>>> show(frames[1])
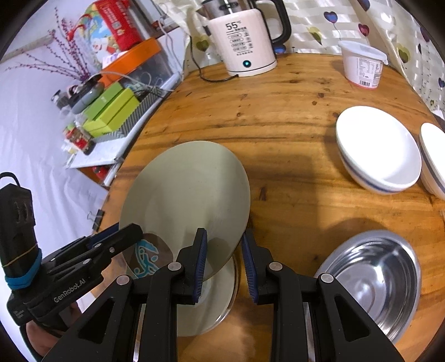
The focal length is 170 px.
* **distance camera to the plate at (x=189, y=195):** 16.0 cm
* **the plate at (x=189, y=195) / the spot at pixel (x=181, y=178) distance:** 2.2 cm
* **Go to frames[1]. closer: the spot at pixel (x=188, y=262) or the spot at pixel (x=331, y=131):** the spot at pixel (x=188, y=262)
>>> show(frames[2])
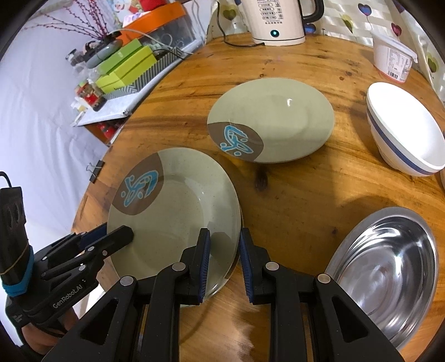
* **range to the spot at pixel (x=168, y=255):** 13.9 cm
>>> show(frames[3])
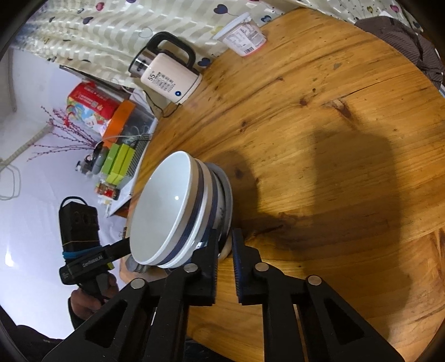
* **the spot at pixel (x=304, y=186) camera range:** 13.3 cm
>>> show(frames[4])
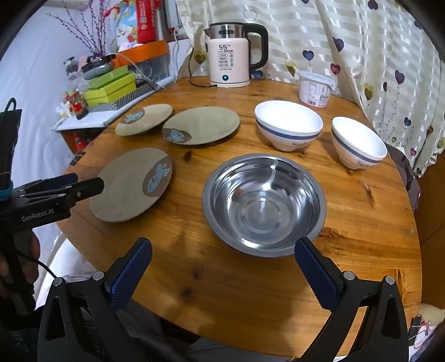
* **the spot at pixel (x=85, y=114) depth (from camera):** 55.2 cm
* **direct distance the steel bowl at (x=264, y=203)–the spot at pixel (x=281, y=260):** 7.0 cm
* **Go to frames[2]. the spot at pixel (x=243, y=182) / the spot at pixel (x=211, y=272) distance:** 9.2 cm
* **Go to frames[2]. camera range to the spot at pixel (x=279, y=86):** 19.2 cm
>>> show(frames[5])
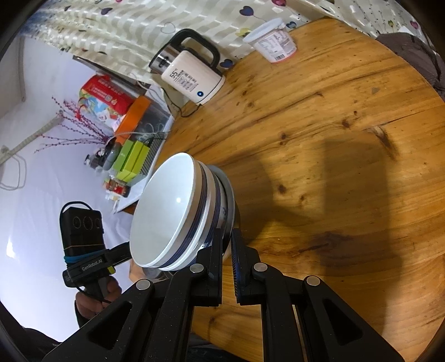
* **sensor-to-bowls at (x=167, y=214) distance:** 18.0 cm
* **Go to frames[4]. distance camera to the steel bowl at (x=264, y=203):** 20.1 cm
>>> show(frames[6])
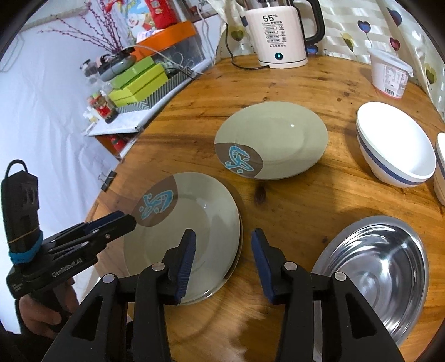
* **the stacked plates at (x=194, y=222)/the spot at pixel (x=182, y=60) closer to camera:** the stacked plates at (x=194, y=222)
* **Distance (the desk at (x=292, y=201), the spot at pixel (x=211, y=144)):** 15.0 cm
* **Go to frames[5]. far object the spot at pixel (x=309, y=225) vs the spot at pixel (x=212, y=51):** the spot at pixel (x=212, y=51)
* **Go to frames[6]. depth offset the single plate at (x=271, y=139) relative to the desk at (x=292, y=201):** 4.2 cm
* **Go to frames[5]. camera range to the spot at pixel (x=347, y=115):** 15.2 cm
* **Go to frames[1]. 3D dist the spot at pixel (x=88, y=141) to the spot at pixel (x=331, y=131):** 80.1 cm
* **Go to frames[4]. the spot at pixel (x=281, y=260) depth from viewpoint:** 16.1 cm
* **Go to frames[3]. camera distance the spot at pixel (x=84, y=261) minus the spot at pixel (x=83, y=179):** -85.8 cm
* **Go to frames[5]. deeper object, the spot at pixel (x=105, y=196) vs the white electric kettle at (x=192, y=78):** the spot at pixel (x=105, y=196)
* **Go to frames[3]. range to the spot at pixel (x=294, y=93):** 17.5 cm
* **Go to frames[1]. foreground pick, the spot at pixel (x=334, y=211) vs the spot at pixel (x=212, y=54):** the spot at pixel (x=334, y=211)
